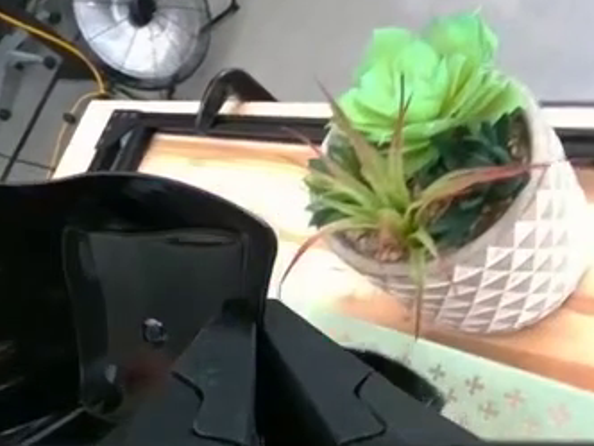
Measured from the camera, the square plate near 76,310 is 14.2 cm away.
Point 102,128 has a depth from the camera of 72.5 cm.
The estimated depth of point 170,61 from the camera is 198.4 cm.
